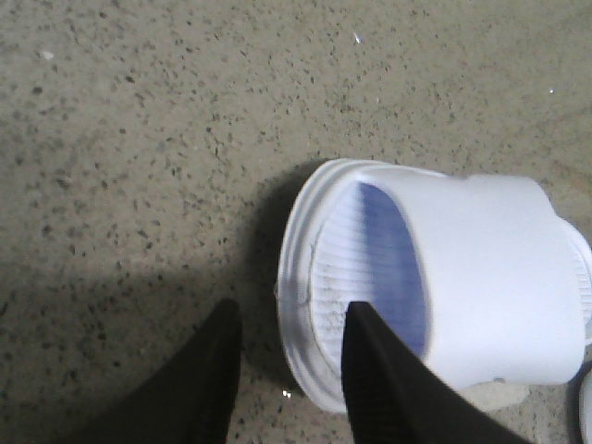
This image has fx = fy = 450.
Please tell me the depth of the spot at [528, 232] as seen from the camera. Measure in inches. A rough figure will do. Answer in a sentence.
The camera is separated from the spot at [528, 232] by 8 inches.
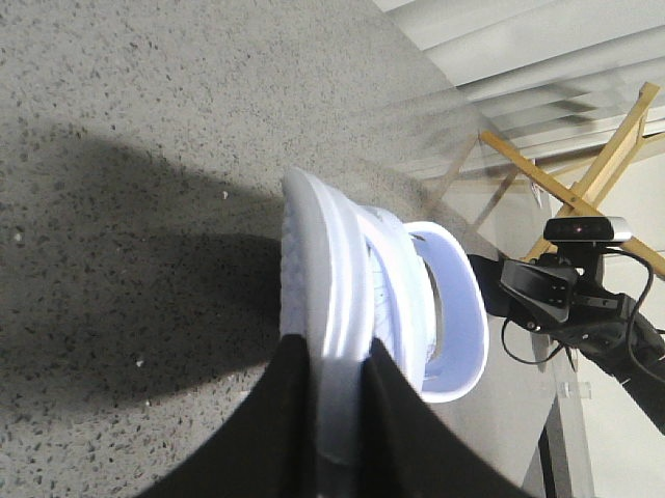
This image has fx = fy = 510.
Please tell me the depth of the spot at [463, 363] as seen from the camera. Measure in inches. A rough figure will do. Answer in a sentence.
The camera is separated from the spot at [463, 363] by 9 inches.
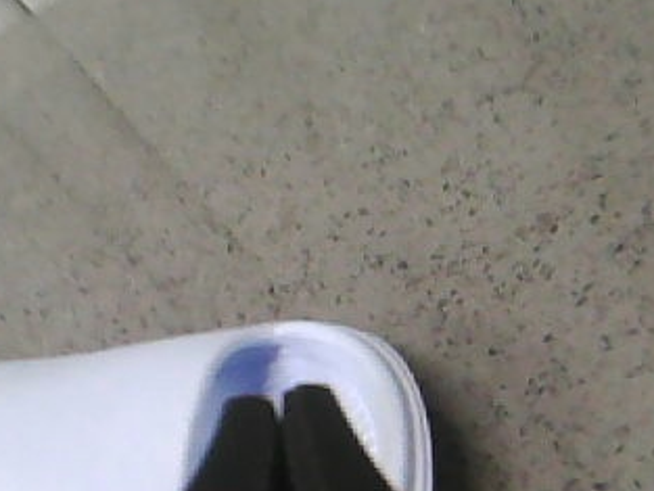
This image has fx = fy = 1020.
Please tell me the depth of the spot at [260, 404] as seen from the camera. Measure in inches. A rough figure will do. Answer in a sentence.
The camera is separated from the spot at [260, 404] by 4 inches.
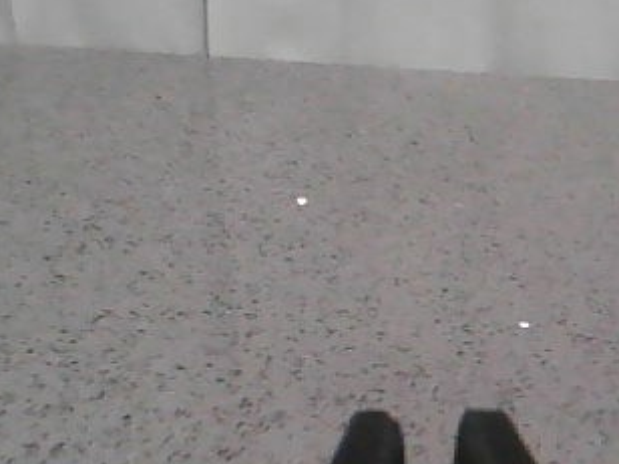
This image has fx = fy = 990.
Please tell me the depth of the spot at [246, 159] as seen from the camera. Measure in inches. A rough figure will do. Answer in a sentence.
The camera is separated from the spot at [246, 159] by 20 inches.
